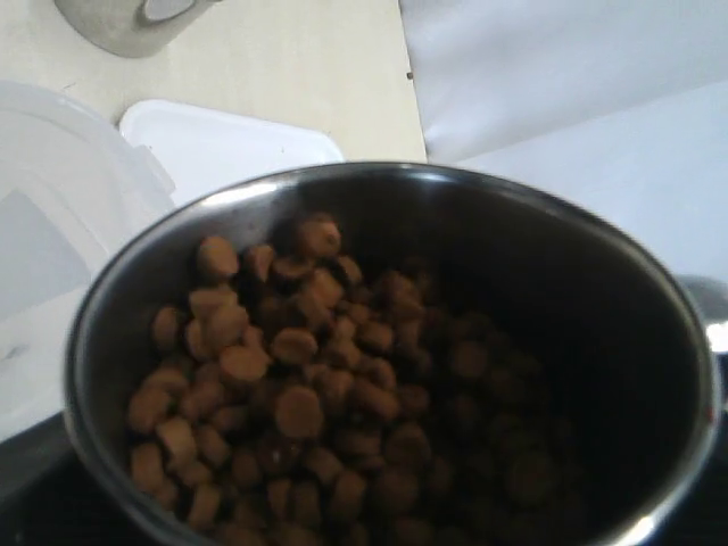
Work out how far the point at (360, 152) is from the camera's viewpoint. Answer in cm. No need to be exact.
It's about 53 centimetres away.
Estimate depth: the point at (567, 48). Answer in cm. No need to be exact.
About 52 centimetres from the camera.
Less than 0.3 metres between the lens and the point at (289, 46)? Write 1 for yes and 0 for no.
0
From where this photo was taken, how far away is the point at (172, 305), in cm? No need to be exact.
Roughly 11 centimetres.
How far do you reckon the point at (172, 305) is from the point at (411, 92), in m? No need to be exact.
Just about 0.56 metres.
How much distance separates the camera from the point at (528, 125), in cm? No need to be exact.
It's 55 centimetres away.
